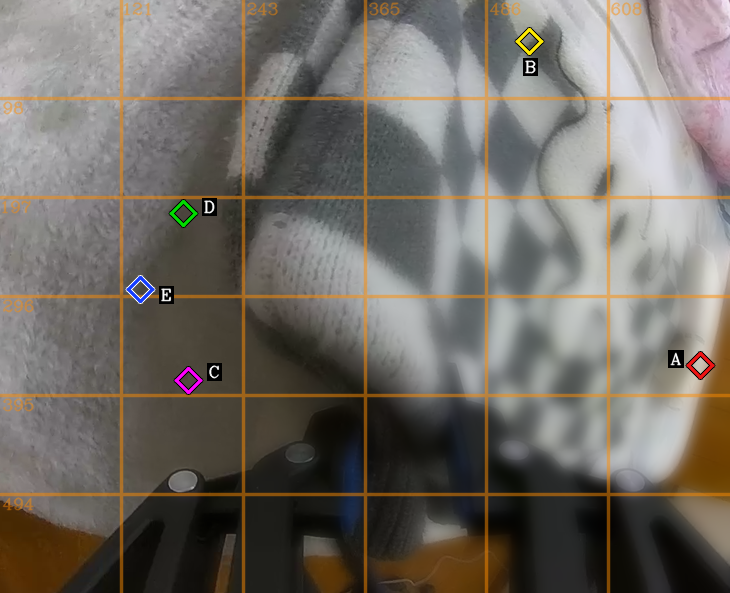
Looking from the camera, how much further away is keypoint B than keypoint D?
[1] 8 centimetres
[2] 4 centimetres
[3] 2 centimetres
2
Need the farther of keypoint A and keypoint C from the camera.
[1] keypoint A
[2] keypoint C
1
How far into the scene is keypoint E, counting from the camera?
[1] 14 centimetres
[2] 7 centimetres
1
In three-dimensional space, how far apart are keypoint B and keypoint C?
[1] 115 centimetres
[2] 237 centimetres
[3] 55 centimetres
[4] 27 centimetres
4
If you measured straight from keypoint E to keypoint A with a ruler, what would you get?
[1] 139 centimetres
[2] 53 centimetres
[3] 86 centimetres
3
